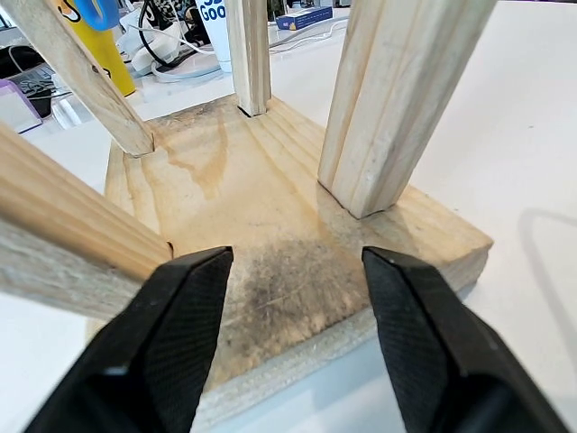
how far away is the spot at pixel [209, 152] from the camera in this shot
Depth: 19.8 cm.
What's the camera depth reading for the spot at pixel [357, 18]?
9.8 cm or so.
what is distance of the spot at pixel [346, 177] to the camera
The spot at pixel [346, 177] sits about 12.8 cm away.
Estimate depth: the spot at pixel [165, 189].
I'd say 17.0 cm.
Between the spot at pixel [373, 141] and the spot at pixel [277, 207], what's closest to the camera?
The spot at pixel [373, 141] is nearer.
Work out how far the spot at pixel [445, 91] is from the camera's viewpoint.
Estimated at 9.5 cm.
